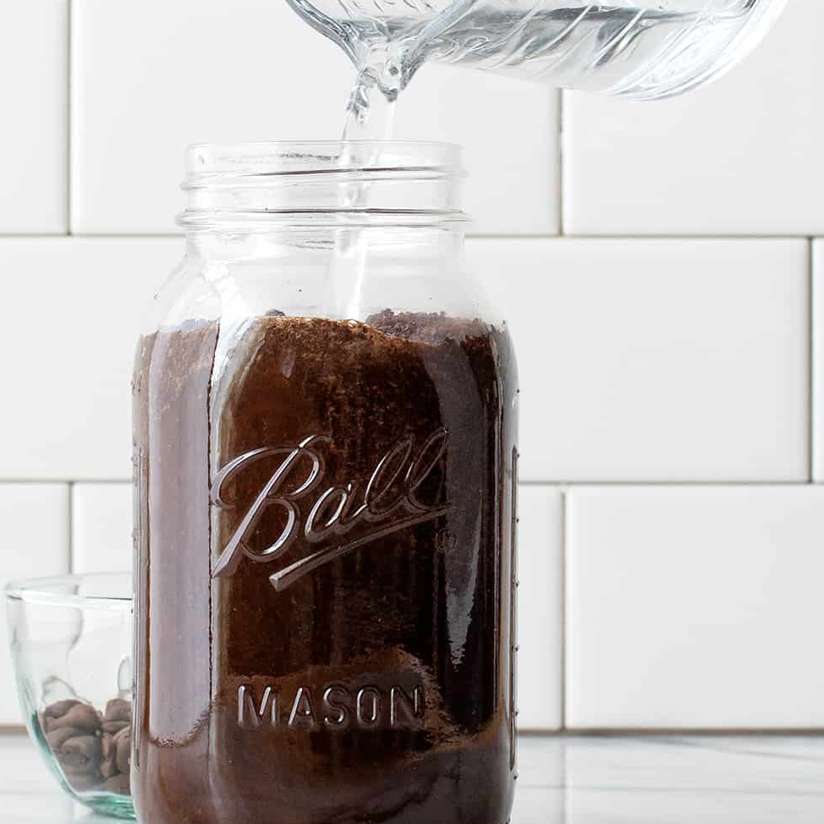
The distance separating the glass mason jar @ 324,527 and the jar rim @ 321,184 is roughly 8 cm.
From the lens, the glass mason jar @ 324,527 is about 56 cm away.
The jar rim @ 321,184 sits 58 cm from the camera.
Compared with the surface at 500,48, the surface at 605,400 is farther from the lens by 21 cm.
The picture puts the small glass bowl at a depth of 67 cm.
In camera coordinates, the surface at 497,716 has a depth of 58 cm.
